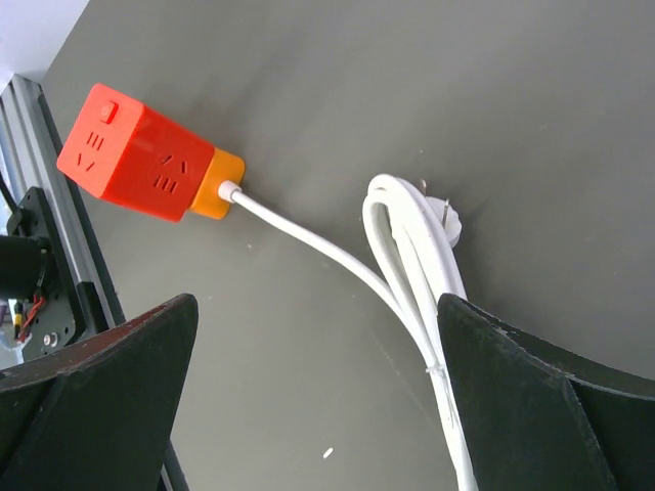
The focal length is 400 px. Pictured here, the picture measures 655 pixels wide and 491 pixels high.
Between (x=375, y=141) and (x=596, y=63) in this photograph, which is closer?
(x=596, y=63)

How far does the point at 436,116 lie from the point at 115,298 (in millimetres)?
317

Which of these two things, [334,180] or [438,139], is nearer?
[438,139]

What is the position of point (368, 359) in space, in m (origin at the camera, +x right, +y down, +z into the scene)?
(0.023, 0.062, 0.226)

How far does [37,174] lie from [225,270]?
335mm

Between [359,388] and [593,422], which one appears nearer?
[593,422]

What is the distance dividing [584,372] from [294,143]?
23.1 cm

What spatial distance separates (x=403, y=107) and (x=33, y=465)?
0.23 metres

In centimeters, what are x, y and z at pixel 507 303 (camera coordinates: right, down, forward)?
(8.7, 2.6, 19.4)

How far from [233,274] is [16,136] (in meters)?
0.43

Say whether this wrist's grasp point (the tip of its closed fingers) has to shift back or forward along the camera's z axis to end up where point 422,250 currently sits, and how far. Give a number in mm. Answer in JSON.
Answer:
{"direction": "forward", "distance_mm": 33}

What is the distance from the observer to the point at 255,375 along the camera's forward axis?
266 mm

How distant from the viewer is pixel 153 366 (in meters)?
0.11

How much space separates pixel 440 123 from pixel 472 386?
6.11 inches

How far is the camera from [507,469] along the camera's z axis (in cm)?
9.4

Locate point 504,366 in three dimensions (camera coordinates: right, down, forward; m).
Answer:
(0.042, 0.028, 0.096)

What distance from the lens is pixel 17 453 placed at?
62mm

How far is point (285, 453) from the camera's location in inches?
9.70

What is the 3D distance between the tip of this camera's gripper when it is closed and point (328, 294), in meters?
0.10

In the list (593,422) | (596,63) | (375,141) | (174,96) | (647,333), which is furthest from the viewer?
(174,96)

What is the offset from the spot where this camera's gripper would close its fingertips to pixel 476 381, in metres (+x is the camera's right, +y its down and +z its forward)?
(0.046, 0.017, -0.036)

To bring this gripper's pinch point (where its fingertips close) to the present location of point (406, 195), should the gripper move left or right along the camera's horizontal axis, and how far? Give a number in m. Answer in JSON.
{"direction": "right", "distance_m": 0.041}

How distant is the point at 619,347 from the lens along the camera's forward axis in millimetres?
169

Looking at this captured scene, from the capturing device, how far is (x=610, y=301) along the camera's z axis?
0.17m

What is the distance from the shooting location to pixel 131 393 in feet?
0.32

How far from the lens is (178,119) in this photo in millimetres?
346

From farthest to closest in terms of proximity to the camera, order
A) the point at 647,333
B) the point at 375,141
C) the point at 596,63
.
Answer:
1. the point at 375,141
2. the point at 596,63
3. the point at 647,333
